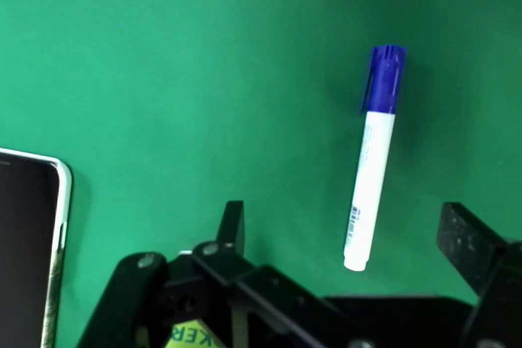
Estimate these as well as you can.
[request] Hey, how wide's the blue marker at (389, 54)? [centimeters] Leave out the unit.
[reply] 1.5
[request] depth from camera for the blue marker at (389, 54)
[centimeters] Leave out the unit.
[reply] 20.0
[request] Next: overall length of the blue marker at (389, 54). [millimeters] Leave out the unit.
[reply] 132
